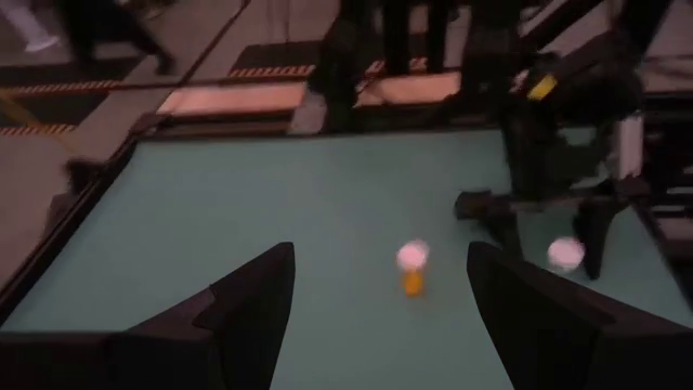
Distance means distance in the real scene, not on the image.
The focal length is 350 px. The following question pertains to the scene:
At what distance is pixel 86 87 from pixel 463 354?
352.3 cm

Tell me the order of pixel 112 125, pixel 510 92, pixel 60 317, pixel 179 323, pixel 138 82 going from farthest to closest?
pixel 138 82
pixel 112 125
pixel 60 317
pixel 510 92
pixel 179 323

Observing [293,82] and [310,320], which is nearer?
[310,320]

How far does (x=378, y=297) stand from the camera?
1.192 ft

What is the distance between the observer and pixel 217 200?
1.601ft

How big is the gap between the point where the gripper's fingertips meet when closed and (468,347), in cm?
26.0

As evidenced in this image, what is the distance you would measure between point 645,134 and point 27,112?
364.8cm

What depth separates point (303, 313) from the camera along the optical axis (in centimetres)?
36.2

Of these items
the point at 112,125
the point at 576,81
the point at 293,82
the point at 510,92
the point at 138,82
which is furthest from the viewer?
the point at 138,82

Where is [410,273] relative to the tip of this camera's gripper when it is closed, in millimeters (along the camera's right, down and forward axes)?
(49, 53, 227)

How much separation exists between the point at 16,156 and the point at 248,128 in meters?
2.607

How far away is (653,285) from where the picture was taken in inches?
13.16

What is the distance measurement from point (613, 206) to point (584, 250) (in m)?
0.051

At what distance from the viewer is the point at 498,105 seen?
0.381m

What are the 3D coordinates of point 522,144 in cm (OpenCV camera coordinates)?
(17.3, -5.4, 34.9)

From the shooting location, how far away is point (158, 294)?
401 millimetres

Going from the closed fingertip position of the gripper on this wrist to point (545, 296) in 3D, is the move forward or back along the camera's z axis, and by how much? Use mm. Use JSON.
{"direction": "back", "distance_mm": 40}

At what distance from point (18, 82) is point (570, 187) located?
4.213 metres

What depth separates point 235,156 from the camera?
0.548m

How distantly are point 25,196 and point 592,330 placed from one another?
2678 millimetres

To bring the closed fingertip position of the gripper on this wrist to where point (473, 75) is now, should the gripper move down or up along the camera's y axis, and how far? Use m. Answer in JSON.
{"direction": "up", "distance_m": 0.147}

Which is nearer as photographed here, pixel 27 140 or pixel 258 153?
pixel 258 153

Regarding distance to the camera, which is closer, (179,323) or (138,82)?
(179,323)

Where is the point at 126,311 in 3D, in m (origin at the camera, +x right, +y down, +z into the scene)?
(-0.252, 0.127, 0.391)

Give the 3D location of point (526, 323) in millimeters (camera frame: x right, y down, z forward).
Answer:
(39, 27, 76)

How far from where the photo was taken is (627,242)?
367 millimetres

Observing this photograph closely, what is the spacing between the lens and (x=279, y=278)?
9.0 centimetres
